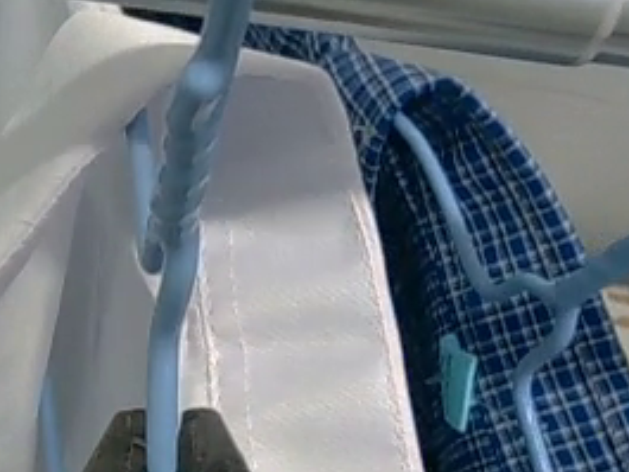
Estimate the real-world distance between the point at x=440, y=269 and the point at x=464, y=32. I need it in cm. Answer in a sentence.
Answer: The Euclidean distance from the point at x=440, y=269 to the point at x=464, y=32 measures 13 cm.
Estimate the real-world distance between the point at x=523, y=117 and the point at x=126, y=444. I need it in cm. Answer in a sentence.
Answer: The Euclidean distance from the point at x=523, y=117 to the point at x=126, y=444 measures 54 cm.
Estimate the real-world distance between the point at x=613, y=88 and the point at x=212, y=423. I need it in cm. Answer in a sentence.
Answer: The Euclidean distance from the point at x=613, y=88 to the point at x=212, y=423 measures 52 cm.
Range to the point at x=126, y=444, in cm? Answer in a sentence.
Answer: In camera coordinates, the point at x=126, y=444 has a depth of 12 cm.
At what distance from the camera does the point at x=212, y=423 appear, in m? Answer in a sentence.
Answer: The z-distance from the camera to the point at x=212, y=423 is 0.13 m.
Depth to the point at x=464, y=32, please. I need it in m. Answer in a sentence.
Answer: Relative to the camera, the point at x=464, y=32 sits at a depth of 0.14 m.
